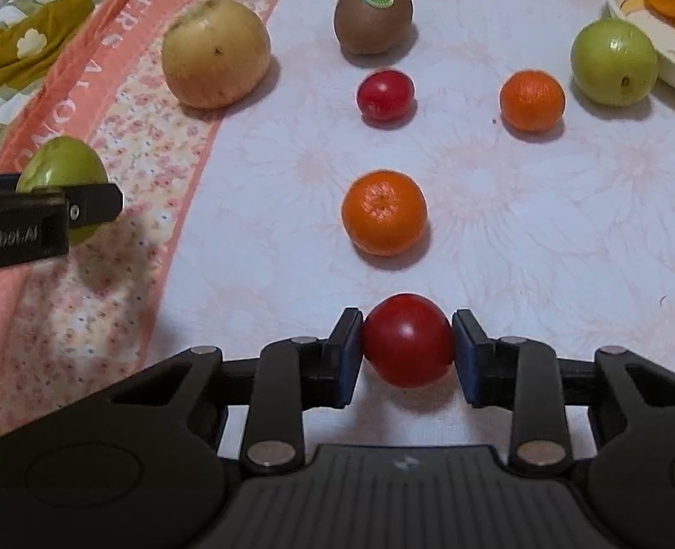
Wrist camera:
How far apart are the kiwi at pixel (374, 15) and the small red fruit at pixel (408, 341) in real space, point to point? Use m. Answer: I'd say 0.213 m.
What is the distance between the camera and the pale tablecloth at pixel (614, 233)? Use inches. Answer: About 7.6 in from the camera.
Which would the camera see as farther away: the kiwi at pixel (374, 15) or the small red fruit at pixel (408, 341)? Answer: My answer is the kiwi.
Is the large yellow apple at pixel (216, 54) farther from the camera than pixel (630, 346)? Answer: yes
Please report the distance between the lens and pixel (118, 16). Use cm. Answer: Looks like 35.8 cm.
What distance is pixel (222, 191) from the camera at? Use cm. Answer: It's about 24.6 cm away.
